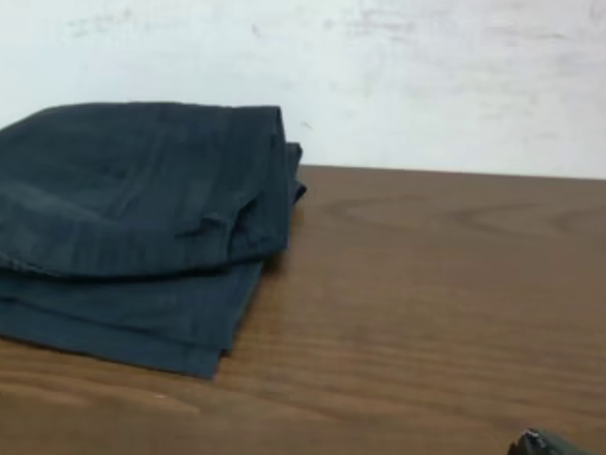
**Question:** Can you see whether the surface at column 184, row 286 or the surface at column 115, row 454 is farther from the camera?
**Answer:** the surface at column 184, row 286

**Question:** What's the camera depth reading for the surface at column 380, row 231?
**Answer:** approx. 0.499 m

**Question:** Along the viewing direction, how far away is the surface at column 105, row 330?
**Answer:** approx. 0.344 m

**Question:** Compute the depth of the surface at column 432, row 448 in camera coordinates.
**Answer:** approx. 0.306 m

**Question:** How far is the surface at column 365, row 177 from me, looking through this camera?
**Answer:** approx. 0.590 m

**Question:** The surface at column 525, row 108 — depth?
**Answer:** approx. 0.587 m

